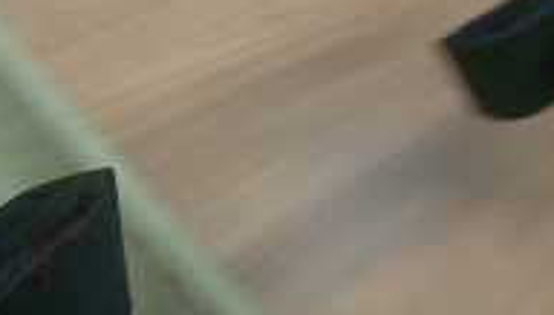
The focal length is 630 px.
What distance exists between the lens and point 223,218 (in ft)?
0.83

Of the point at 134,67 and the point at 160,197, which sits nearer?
the point at 160,197

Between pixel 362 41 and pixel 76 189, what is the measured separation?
25.9 cm

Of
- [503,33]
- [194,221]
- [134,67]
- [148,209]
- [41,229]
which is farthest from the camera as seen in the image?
[134,67]

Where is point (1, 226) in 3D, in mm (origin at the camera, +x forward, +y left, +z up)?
(75, 30, -8)

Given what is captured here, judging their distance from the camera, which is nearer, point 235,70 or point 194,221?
point 194,221

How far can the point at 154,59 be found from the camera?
307 mm

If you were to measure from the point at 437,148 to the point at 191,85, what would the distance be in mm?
117

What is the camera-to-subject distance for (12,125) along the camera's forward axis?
214 mm

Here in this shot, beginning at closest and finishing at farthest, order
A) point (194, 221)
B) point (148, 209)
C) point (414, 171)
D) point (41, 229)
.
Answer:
point (41, 229) < point (148, 209) < point (194, 221) < point (414, 171)

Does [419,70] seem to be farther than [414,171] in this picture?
Yes

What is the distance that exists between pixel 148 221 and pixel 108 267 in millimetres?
73

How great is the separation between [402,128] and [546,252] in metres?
0.09

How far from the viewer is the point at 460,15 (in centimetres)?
34.4

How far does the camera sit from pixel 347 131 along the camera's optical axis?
0.29 metres

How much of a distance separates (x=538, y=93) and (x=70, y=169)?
0.13 meters

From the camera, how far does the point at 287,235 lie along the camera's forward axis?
25.0cm

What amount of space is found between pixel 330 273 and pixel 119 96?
0.12 m

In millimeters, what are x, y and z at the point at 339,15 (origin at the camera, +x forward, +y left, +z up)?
(337, -34, 76)

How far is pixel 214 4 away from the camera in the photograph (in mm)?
335

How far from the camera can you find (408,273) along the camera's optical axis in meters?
0.24

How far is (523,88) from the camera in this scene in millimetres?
115

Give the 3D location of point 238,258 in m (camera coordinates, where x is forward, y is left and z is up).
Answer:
(0.243, 0.014, -0.039)
